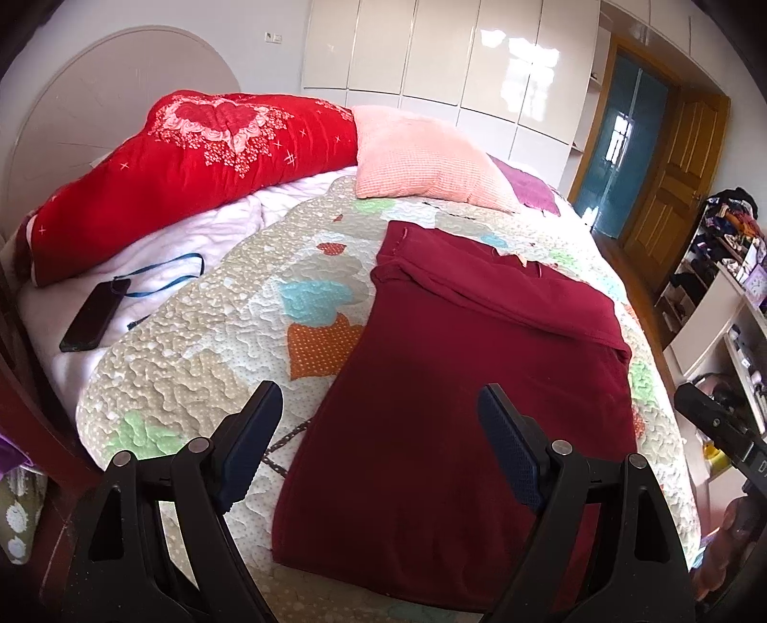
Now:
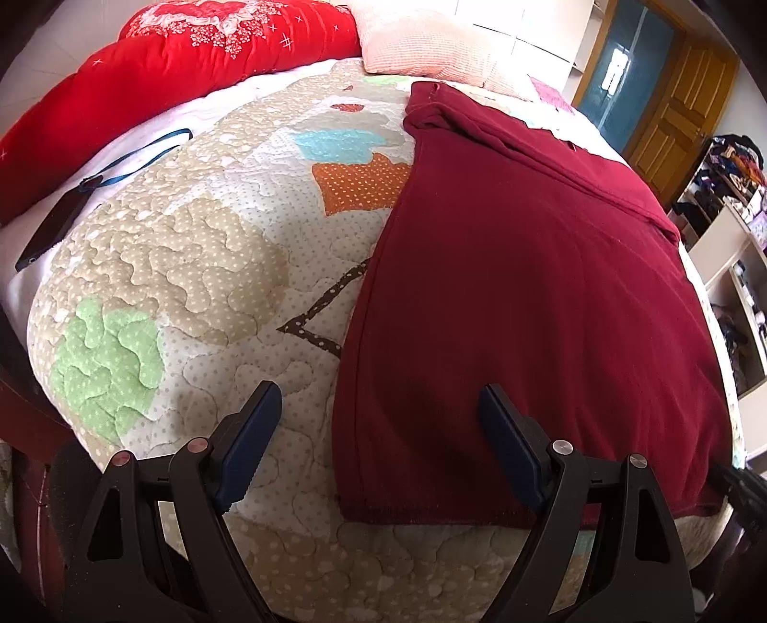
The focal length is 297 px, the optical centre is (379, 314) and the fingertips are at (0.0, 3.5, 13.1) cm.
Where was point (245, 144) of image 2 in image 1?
[242, 292]
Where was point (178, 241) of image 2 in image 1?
[193, 384]
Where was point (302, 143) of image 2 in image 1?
[286, 295]
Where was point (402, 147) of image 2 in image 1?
[363, 304]
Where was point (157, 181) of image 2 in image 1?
[176, 317]
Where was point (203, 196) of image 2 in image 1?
[210, 348]
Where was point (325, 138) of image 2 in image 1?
[305, 290]
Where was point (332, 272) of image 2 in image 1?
[288, 424]
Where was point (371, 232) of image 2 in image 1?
[319, 396]
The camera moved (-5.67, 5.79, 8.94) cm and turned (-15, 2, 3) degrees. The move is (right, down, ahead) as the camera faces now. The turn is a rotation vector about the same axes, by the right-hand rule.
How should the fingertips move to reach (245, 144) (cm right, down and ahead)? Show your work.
Same point in image 1: (242, 292)
Lens distortion: too large to triangulate
Depth by eye ≈ 23.0 cm
Right of the camera ≈ -12.9 cm
Down from the camera ≈ -16.3 cm
From the fingertips = (right, down, depth) - fingertips = (-12.9, -16.3, 23.0) - (0.0, 3.5, 13.1) = (-12.9, -19.8, 9.9) cm
Would closing now pinch that exact spot? no
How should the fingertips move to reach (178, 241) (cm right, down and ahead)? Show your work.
Same point in image 1: (193, 384)
Lens distortion: too large to triangulate
Depth by eye ≈ 15.0 cm
Right of the camera ≈ -12.5 cm
Down from the camera ≈ -4.5 cm
From the fingertips = (right, down, depth) - fingertips = (-12.5, -4.5, 15.0) - (0.0, 3.5, 13.1) = (-12.5, -8.0, 1.9) cm
Would closing now pinch that exact spot? no
